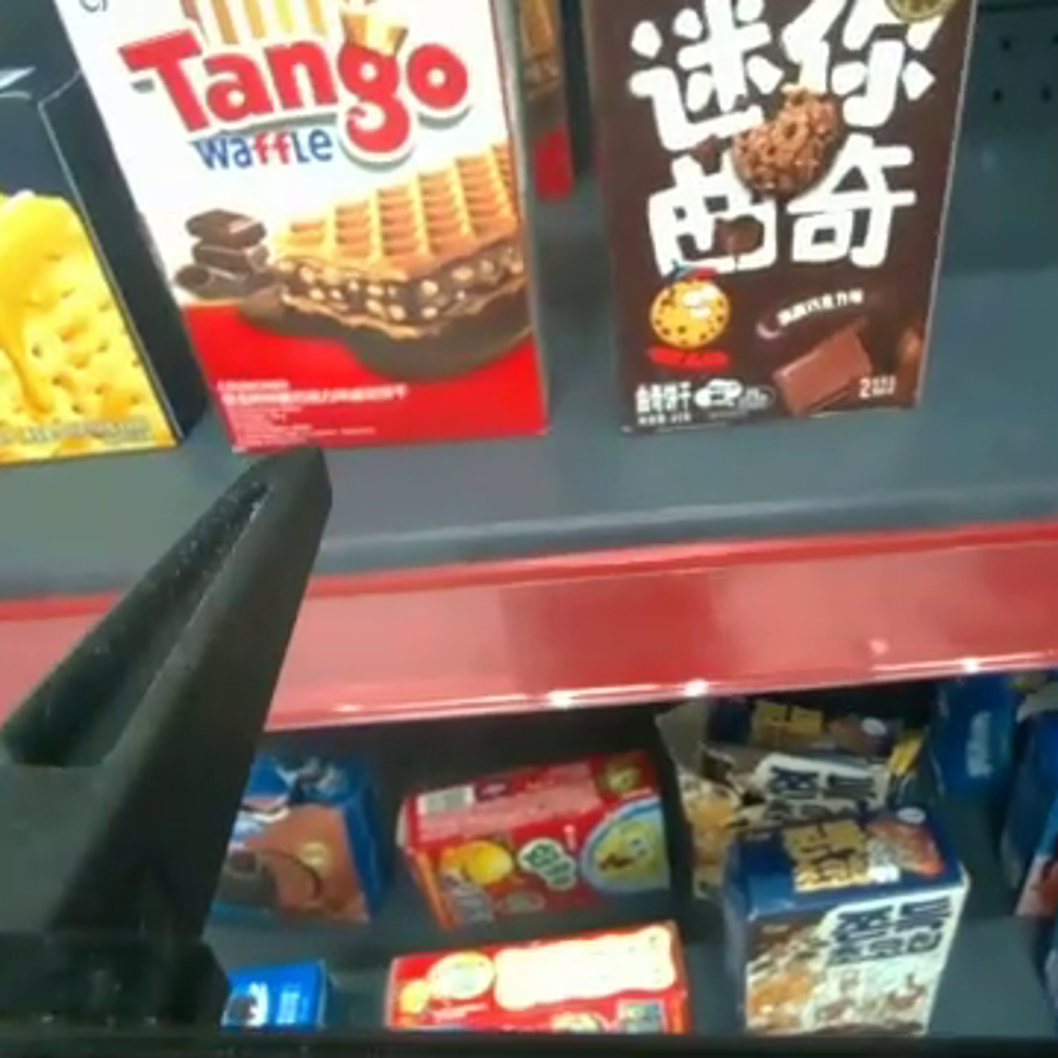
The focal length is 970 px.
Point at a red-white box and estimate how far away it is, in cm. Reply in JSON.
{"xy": [310, 116], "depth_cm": 23.8}
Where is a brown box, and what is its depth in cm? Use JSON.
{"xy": [780, 101], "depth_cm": 23.8}
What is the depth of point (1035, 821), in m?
0.587
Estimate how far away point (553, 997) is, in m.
0.514
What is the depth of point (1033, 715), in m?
0.654
